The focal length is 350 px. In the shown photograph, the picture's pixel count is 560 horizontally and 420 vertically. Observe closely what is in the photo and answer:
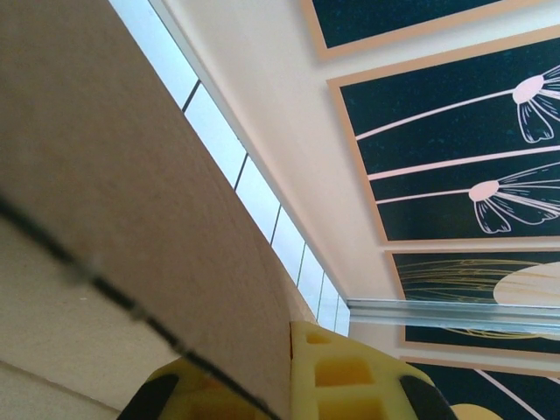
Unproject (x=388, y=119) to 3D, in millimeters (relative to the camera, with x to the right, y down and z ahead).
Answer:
(119, -100, 371)

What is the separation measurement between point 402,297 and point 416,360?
0.128 m

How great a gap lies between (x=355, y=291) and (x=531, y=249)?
349 mm

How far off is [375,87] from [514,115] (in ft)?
0.453

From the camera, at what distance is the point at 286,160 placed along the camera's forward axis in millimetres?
451

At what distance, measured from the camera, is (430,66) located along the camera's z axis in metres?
0.314

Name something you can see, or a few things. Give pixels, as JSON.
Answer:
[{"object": "cardboard sheet", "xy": [88, 175]}]

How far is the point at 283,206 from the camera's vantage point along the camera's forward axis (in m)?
0.480

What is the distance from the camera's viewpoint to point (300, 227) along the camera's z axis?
20.90 inches

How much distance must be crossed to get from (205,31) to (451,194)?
1.154 feet

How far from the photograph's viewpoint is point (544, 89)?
1.020 feet

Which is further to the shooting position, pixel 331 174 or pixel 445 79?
pixel 331 174

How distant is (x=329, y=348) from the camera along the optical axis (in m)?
0.074

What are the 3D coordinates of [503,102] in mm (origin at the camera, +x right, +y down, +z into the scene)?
(216, -105, 329)

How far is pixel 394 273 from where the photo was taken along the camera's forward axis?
66.1 cm

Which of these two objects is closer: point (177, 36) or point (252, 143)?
point (177, 36)

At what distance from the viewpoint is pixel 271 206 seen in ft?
1.451

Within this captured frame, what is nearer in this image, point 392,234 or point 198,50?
point 198,50
